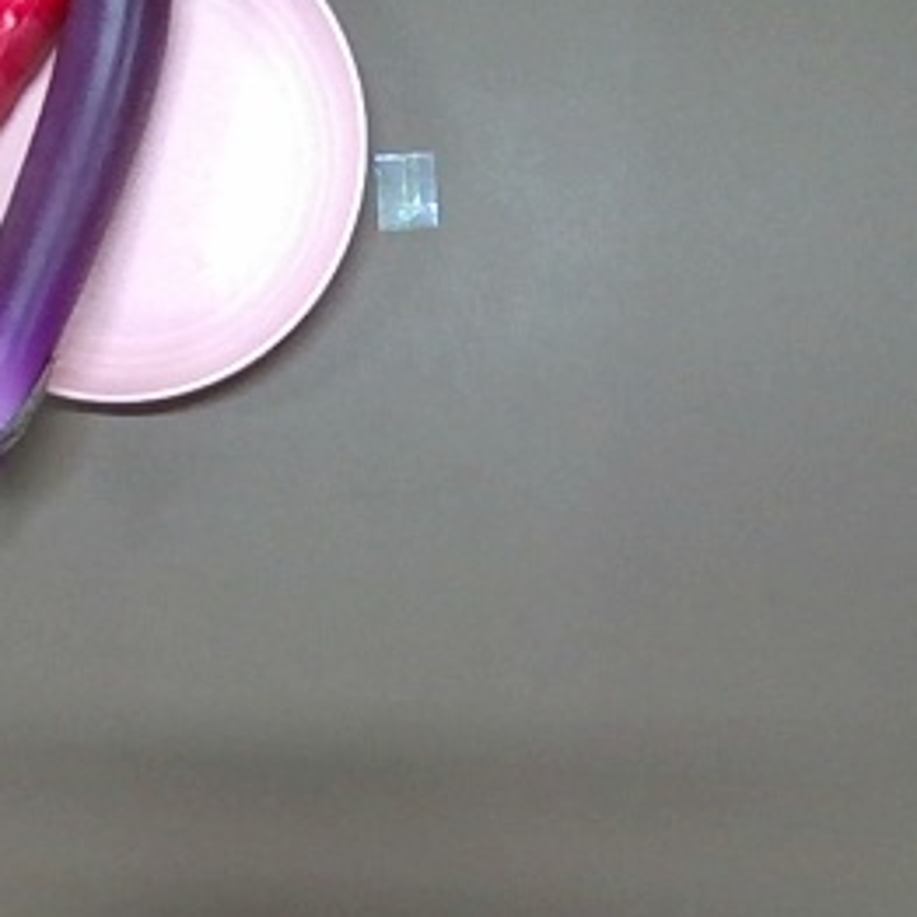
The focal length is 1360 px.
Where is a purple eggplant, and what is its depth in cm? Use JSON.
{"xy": [92, 124], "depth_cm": 50.9}
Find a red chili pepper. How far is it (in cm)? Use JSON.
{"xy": [12, 19], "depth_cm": 51.8}
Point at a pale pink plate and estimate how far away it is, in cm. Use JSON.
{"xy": [239, 211], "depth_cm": 54.8}
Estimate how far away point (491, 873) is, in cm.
58.5
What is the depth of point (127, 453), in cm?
57.0
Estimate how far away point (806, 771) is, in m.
0.575
